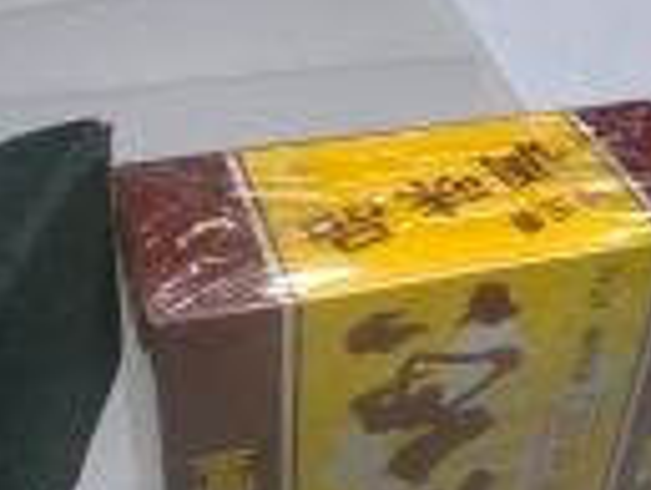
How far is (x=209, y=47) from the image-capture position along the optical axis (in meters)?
0.273

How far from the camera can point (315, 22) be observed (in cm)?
27.6

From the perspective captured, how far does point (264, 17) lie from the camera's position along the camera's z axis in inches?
10.82

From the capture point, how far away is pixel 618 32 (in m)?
0.365

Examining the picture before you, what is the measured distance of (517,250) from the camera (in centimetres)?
9.1

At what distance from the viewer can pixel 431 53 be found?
0.270m

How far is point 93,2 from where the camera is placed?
0.272 meters

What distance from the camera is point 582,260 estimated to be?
3.59 inches

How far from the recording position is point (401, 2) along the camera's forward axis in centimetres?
27.7
